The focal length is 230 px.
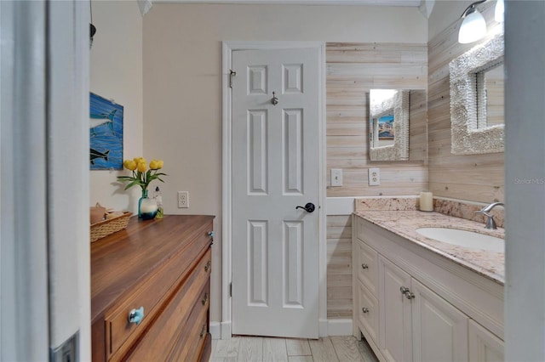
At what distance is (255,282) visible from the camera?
172 cm

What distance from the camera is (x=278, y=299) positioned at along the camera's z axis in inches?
67.4

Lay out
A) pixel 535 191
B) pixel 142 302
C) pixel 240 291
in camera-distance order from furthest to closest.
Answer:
1. pixel 240 291
2. pixel 142 302
3. pixel 535 191

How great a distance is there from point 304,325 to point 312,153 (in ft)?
4.14

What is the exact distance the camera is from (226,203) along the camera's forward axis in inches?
67.9

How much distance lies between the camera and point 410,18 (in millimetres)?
1767

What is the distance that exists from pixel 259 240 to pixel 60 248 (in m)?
1.49

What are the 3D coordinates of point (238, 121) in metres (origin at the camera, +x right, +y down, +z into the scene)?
(-0.25, -0.45, 1.73)

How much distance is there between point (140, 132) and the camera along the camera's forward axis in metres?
1.70

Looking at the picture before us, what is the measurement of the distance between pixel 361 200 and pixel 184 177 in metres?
1.35

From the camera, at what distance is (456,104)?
1494mm

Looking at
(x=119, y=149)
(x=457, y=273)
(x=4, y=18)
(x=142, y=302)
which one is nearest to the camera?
(x=4, y=18)

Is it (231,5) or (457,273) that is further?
(231,5)

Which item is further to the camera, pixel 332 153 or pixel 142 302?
pixel 332 153

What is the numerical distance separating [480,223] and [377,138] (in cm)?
81

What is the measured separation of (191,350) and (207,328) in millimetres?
373

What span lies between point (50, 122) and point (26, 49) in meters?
0.08

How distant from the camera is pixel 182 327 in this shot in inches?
40.1

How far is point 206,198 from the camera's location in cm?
174

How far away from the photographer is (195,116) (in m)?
1.74

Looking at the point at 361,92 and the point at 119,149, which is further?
the point at 361,92

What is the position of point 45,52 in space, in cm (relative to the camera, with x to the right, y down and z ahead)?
(-27, -15, 27)

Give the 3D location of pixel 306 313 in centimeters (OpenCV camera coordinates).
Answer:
(25, 98, 171)
